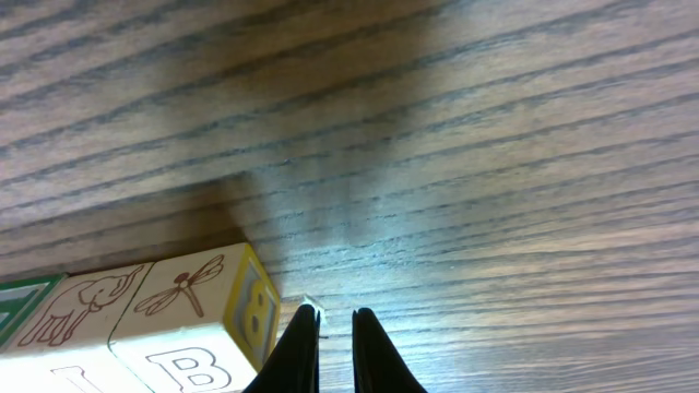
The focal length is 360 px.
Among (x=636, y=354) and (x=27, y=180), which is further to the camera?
(x=636, y=354)

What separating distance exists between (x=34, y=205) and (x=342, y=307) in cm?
9.7

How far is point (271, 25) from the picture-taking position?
0.075 m

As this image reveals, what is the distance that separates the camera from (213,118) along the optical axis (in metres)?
0.086

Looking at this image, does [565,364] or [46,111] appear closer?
[46,111]

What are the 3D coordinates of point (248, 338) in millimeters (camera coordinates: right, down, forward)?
(-25, 37, 92)

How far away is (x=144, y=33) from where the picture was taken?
75 millimetres

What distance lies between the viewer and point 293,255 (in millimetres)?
110

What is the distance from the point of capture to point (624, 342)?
0.456 feet

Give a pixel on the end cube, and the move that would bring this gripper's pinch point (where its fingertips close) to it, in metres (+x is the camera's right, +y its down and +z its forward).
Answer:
(179,300), offset (-0.043, -0.008, -0.004)

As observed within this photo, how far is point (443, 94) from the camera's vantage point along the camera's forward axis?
8.4cm

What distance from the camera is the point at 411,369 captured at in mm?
147

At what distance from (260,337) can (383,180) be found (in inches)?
2.17

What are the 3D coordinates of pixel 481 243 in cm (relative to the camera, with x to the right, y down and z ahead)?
(4.2, 1.5, 10.9)

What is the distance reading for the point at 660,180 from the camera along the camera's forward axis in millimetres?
98

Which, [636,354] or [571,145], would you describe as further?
[636,354]

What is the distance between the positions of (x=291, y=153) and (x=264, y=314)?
0.162 ft

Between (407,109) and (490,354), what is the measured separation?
111mm
